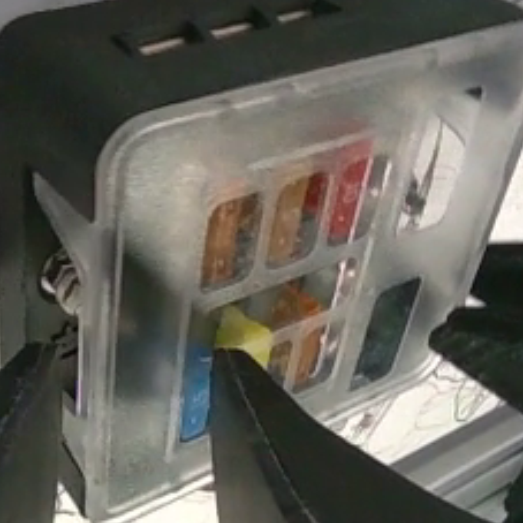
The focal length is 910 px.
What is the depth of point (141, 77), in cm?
12.1
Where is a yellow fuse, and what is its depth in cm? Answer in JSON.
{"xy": [238, 332], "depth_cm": 15.0}
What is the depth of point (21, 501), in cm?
12.3
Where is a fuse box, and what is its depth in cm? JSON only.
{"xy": [259, 164], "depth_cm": 13.0}
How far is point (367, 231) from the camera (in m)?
0.154
